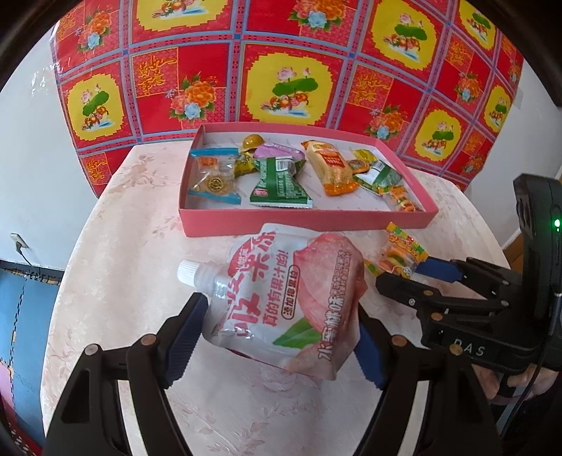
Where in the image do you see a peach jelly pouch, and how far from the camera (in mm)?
[292,302], 87 mm

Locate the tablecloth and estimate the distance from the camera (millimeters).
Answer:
(116, 281), 134 millimeters

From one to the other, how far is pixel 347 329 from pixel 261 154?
8.06 inches

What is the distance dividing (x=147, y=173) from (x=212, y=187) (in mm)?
103

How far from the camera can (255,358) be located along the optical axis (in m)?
0.080

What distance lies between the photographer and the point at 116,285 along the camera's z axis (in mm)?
132

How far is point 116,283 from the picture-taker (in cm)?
13.2

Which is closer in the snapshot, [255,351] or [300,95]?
[255,351]

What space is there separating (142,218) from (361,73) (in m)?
0.320

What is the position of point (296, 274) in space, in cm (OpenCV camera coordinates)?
(1.1, 1.6, 9.5)

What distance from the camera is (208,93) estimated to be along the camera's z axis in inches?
8.80

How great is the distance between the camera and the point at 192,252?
0.537 feet

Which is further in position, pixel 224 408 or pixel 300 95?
pixel 300 95

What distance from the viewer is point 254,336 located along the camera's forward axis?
81mm

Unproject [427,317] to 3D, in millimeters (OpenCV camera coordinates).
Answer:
(85, 43, 90)

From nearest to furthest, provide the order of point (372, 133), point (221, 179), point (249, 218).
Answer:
point (249, 218), point (221, 179), point (372, 133)

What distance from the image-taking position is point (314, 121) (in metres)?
0.273

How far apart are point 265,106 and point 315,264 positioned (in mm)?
247

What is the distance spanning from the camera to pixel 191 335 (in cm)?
8.5
